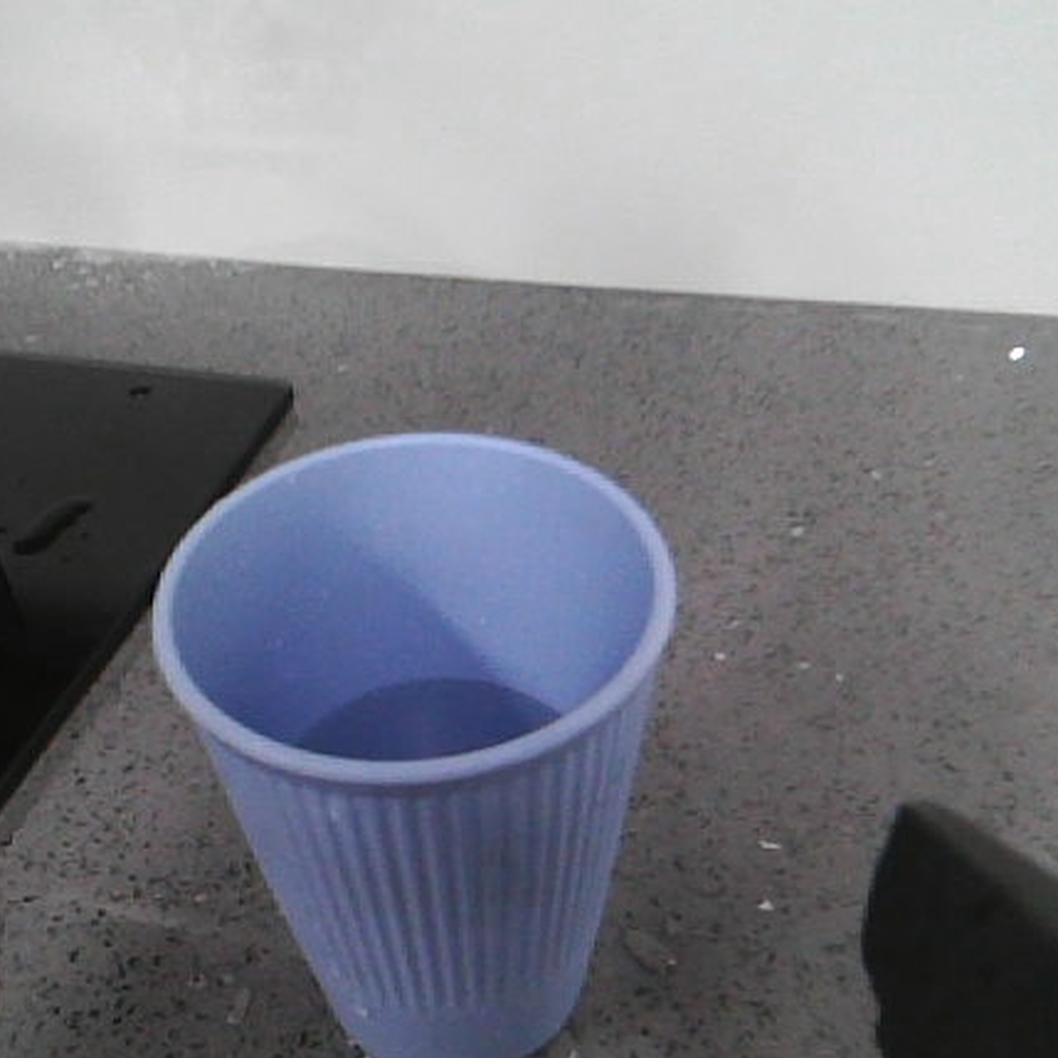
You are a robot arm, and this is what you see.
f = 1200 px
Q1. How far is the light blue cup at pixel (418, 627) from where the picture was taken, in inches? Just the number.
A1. 9.3

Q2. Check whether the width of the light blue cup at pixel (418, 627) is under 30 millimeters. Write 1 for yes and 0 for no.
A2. 0

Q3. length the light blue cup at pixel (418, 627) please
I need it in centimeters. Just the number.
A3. 10.6

